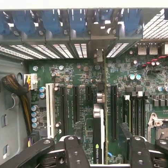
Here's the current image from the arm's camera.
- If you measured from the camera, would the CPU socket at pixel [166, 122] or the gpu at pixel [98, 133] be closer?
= gpu
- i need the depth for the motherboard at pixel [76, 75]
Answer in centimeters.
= 22.6
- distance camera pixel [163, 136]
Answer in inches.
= 8.7
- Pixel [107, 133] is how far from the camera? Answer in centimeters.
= 22.4
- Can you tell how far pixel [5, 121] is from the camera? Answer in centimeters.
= 17.5
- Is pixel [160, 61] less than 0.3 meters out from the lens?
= yes
